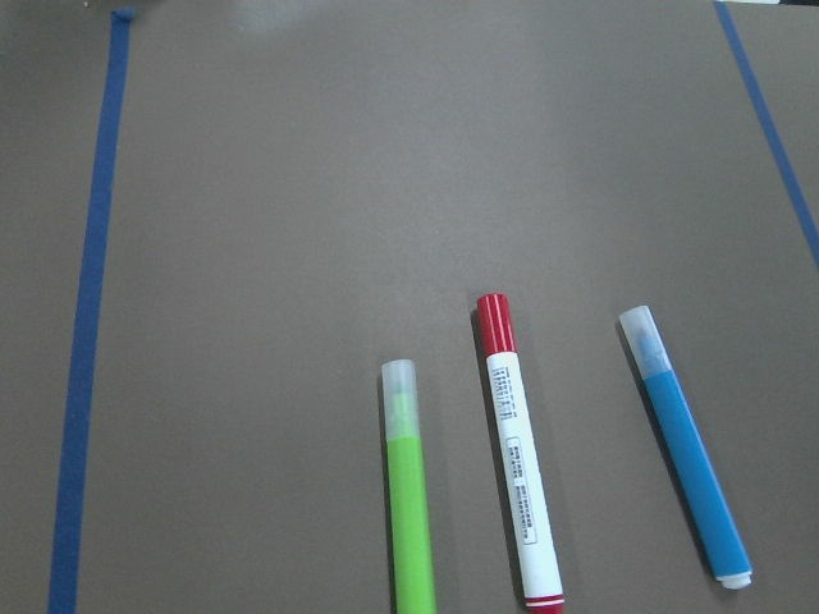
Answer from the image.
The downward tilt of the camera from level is 64 deg.
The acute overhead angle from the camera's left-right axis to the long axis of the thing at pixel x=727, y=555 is 78 deg.
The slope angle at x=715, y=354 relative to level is 0 deg.
